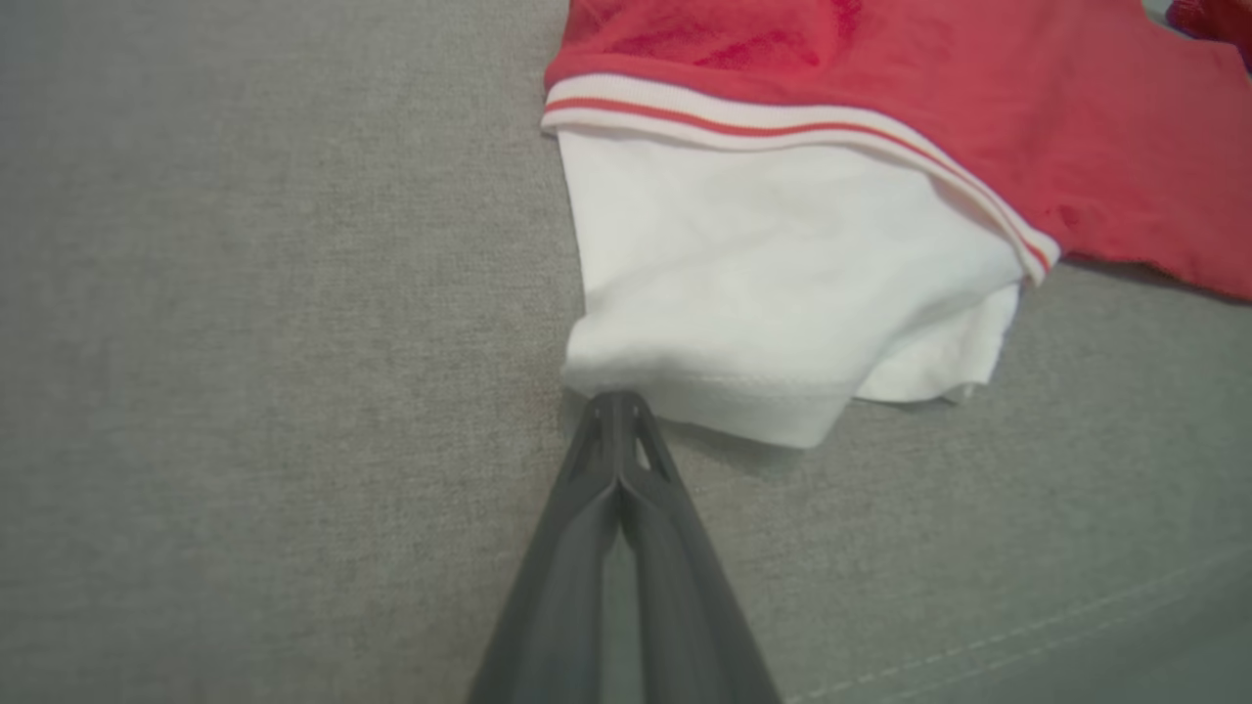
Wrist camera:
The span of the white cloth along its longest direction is 114mm.
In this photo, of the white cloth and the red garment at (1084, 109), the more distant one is the red garment.
